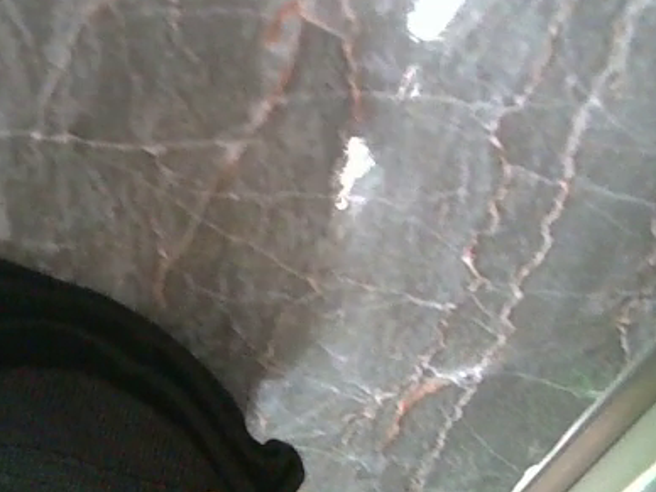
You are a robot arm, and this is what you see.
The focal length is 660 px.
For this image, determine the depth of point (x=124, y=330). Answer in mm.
91 mm
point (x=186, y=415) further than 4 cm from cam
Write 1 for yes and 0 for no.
1
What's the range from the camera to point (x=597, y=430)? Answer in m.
0.128 m
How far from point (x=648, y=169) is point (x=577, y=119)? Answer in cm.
1.5 cm
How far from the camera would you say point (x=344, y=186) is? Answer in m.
0.089 m
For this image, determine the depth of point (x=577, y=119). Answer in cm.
9.1 cm
